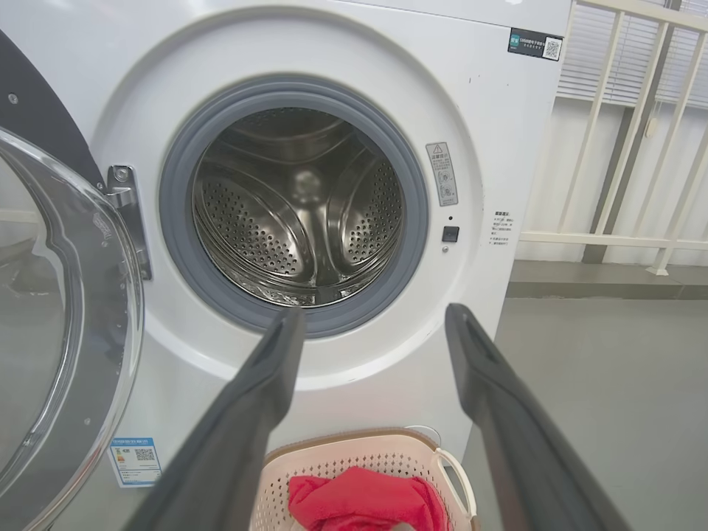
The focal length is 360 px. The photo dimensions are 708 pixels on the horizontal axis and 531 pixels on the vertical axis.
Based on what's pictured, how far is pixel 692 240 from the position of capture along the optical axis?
1438mm

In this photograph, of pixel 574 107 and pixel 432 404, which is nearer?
pixel 432 404

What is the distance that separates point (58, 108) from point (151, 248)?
0.18 m

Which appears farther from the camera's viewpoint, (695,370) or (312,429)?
(695,370)

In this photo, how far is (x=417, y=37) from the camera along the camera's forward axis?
366 millimetres

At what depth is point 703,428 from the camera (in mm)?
752

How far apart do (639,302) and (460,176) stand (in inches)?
54.20

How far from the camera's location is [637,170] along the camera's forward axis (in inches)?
53.17

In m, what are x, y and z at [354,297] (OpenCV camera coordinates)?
(0.001, 0.047, 0.520)

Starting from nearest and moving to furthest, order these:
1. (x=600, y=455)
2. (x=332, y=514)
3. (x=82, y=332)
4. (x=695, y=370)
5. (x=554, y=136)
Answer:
(x=82, y=332)
(x=332, y=514)
(x=600, y=455)
(x=695, y=370)
(x=554, y=136)

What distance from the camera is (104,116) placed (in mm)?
365

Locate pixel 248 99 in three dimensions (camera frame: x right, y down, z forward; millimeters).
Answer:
(-113, -178, 386)

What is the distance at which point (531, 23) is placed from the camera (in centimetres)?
37.3

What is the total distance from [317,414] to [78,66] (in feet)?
1.68

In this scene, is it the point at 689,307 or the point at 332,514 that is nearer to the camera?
the point at 332,514

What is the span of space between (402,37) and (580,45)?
3.964 feet

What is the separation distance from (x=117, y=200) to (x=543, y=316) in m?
1.28

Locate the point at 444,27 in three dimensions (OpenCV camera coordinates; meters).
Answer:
(0.096, -0.253, 0.366)

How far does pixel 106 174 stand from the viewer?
0.40 metres

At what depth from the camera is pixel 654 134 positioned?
1.28 metres

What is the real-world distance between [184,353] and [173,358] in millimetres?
14

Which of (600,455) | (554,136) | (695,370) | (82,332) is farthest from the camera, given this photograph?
(554,136)

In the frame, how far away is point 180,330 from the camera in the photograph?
0.49 meters
